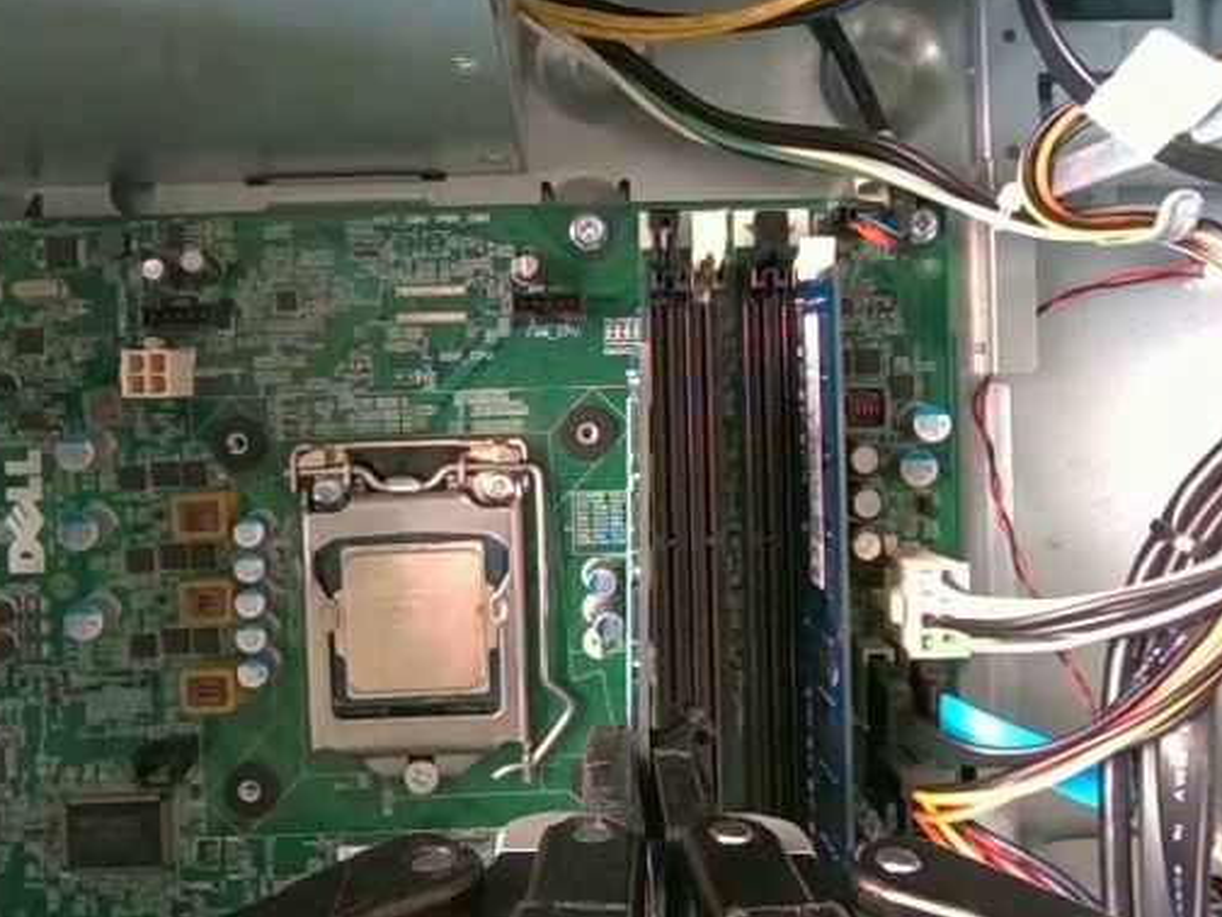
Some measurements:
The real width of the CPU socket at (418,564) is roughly 5 centimeters.
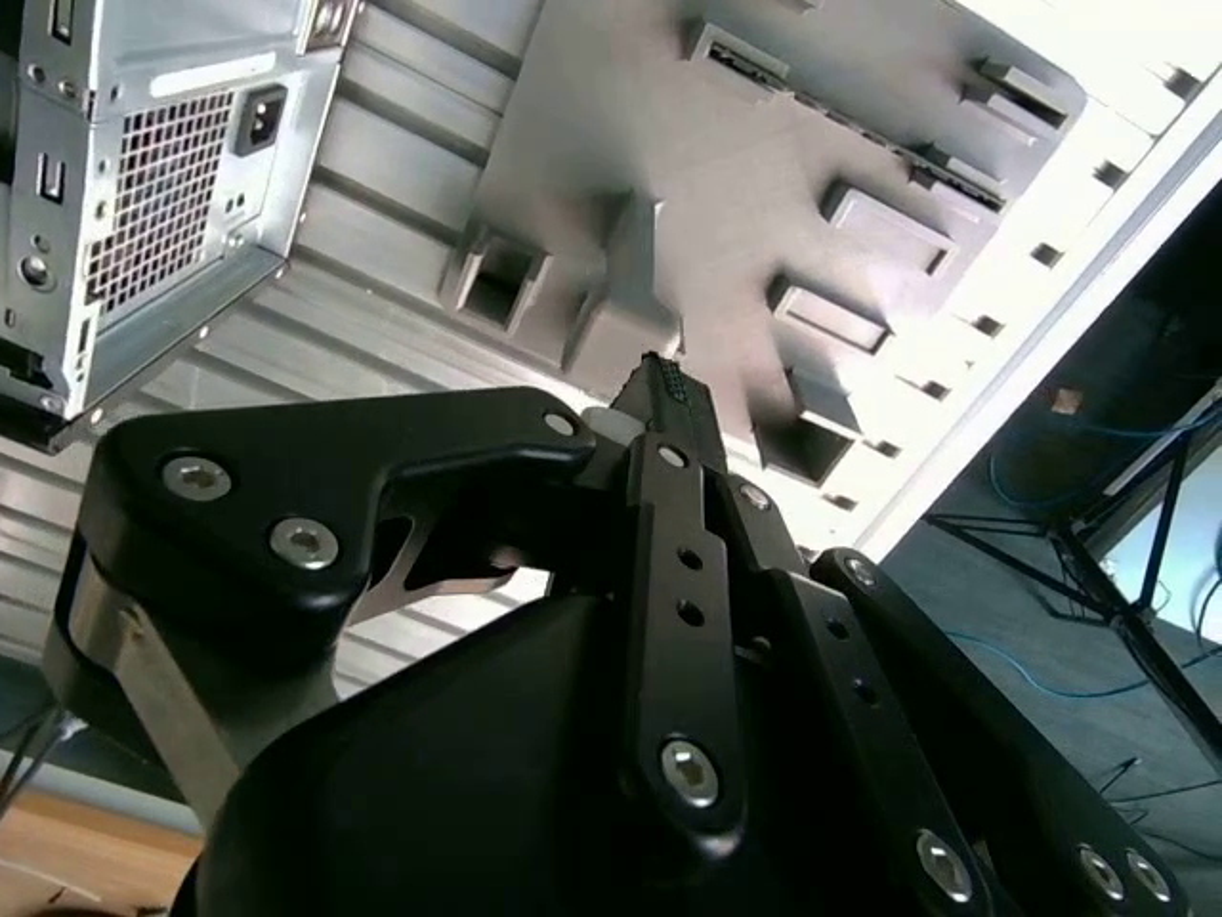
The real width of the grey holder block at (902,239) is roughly 2 centimeters.
